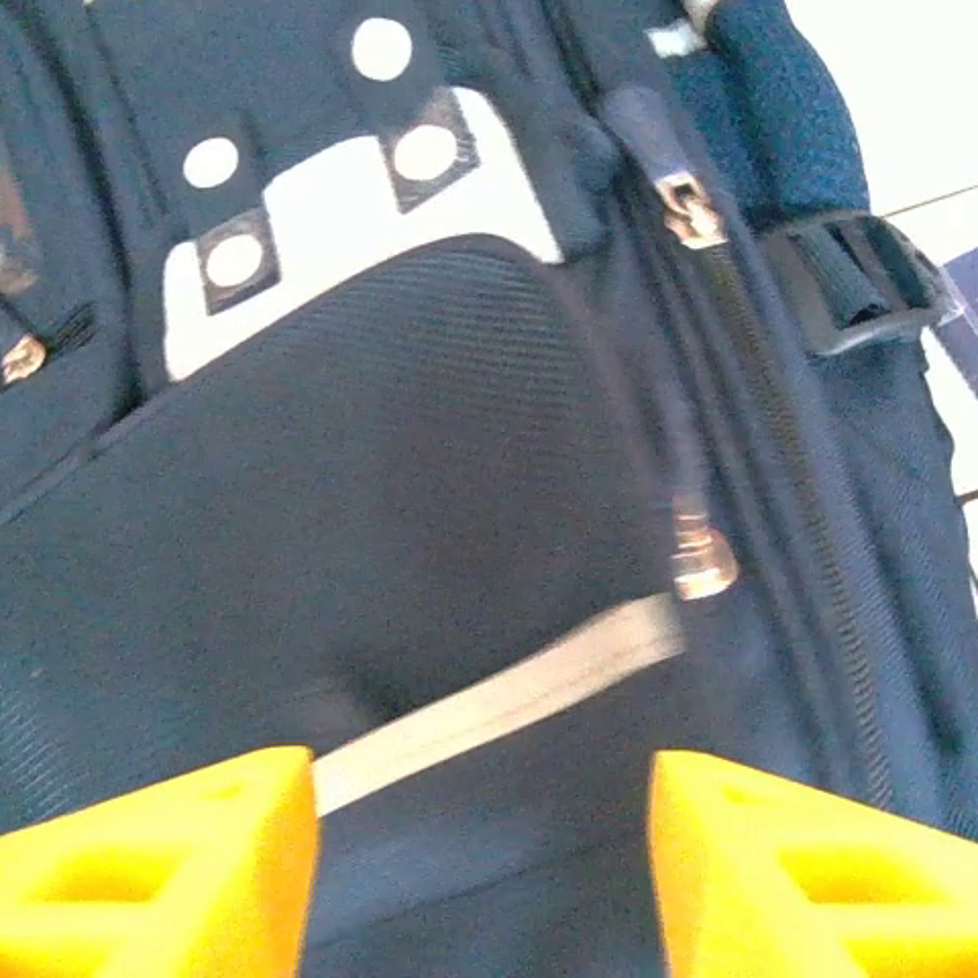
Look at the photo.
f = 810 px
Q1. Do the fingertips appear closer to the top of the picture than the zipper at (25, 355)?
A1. nope

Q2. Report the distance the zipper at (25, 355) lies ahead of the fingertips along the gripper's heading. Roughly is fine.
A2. 7 in

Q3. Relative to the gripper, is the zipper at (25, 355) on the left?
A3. yep

